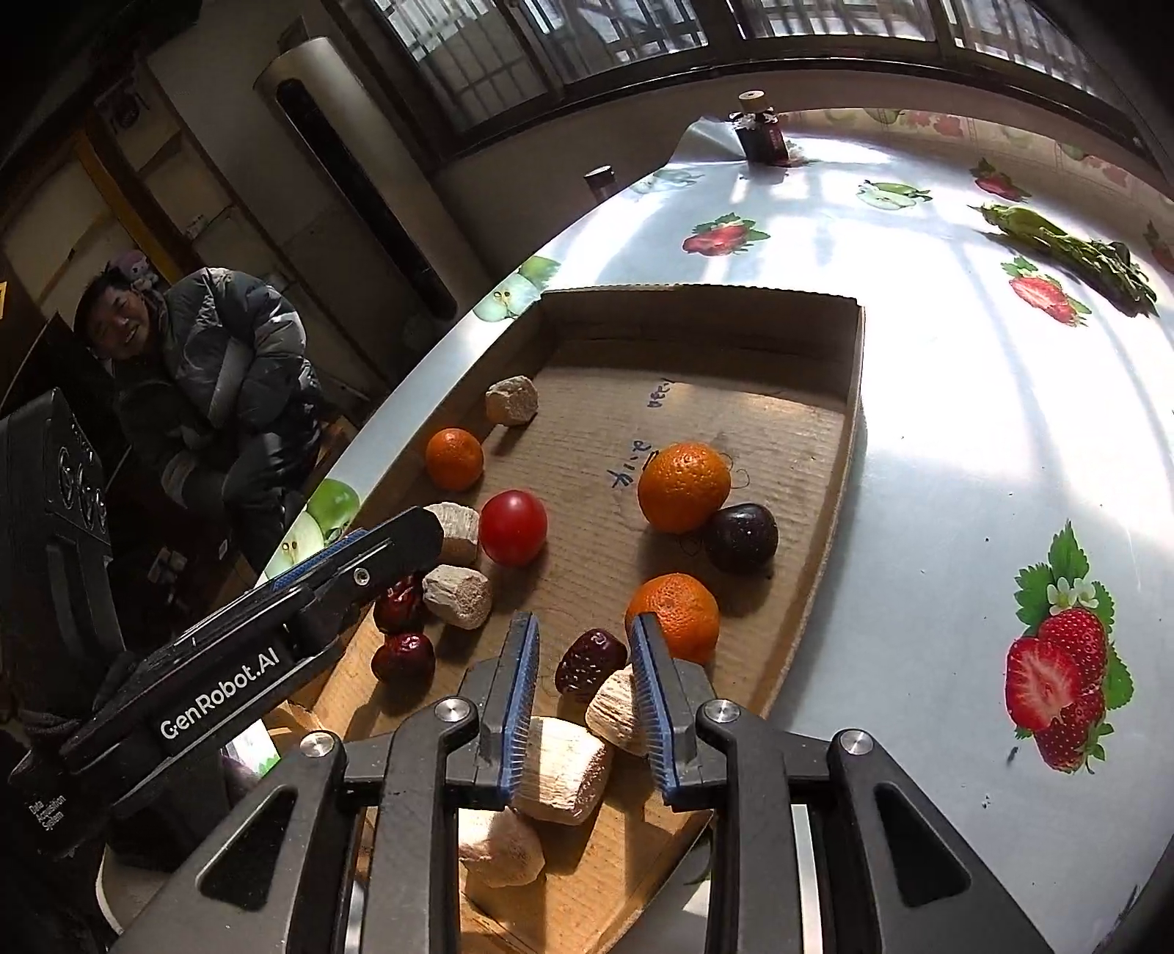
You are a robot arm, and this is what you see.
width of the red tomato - 1 inch.
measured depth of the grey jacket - 29 inches.
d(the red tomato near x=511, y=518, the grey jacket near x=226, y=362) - 40 inches.
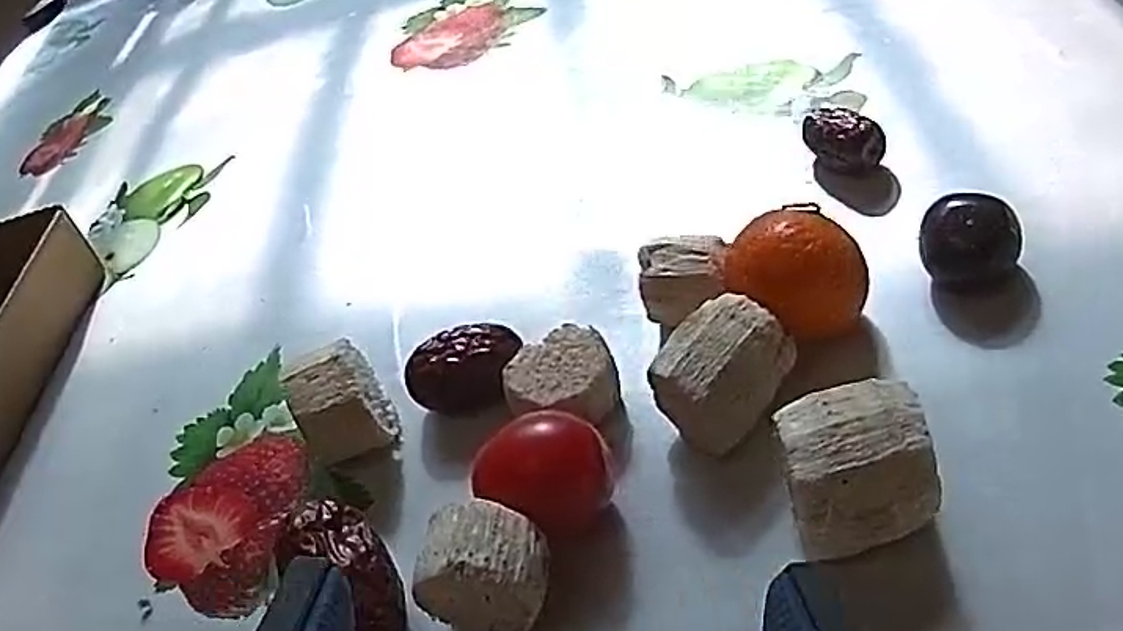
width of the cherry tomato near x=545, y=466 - 1 inch.
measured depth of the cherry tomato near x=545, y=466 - 8 inches.
